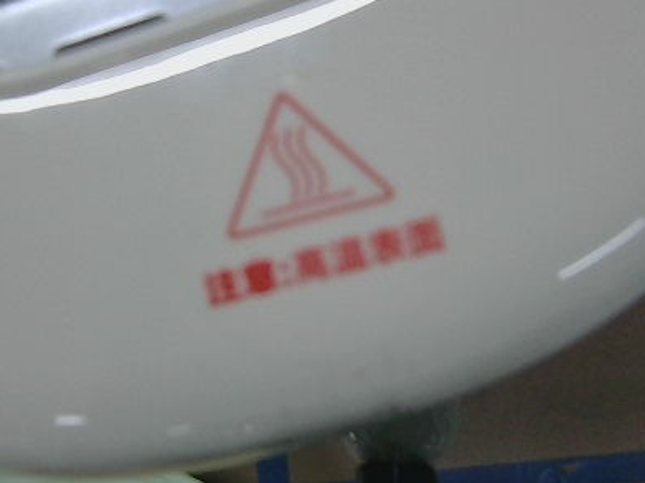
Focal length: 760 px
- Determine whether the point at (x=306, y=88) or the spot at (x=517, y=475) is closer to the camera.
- Should be the point at (x=306, y=88).
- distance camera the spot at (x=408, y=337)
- The camera is 3.3 inches from the spot at (x=408, y=337).
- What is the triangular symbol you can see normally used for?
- It is used to warn people that a surface may be hot.
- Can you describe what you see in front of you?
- A shiny white, curved object fills most of the view, with a red triangular symbol and a line of red Chinese characters printed on it. Part of a silvery surface with a dark slot shows at the upper left. Along the bottom there is a brownish surface with some blue strips and a dark object.
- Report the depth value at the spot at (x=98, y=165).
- The depth is 3.3 inches.
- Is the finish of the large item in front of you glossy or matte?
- Smooth and glossy.
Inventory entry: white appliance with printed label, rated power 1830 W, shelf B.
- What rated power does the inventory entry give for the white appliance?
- The entry gives a rated power of 1830 W.
